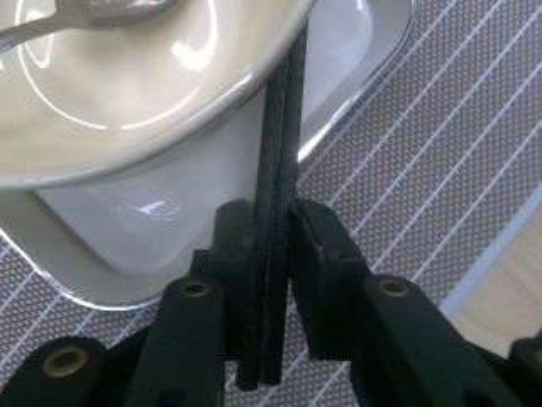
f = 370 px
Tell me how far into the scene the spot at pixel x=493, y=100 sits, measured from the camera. I'd estimate 0.141 m.
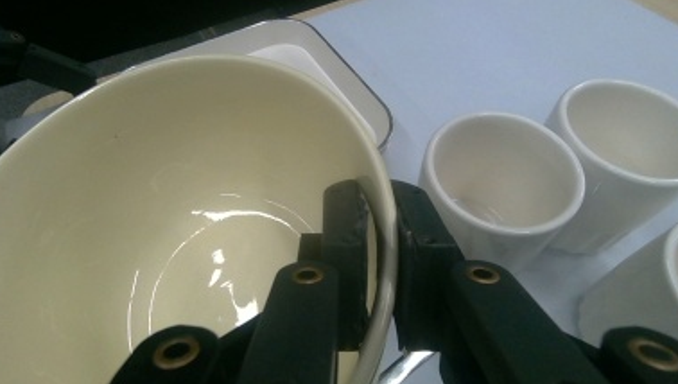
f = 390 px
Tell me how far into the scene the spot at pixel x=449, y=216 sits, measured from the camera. I'd estimate 0.153 m.
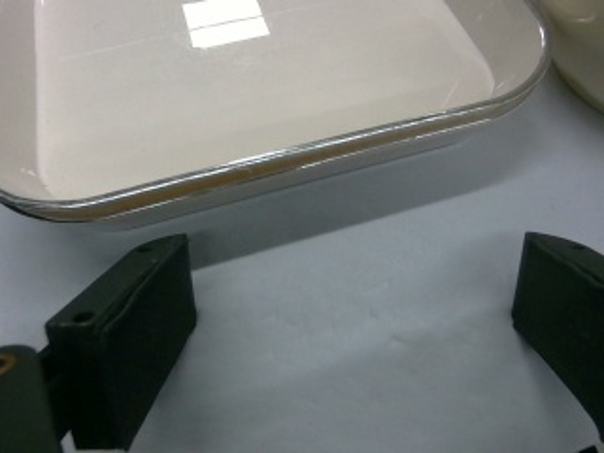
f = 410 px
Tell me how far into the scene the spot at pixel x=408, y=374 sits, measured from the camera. I'd estimate 0.106 m.
